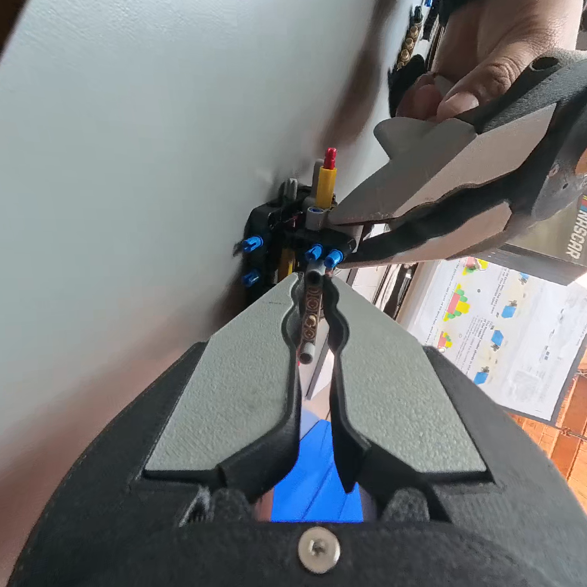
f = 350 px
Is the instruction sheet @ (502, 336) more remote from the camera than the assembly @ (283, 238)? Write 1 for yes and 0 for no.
1
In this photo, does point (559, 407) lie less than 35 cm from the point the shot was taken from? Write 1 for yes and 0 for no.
0
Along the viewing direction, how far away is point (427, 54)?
about 30.3 cm
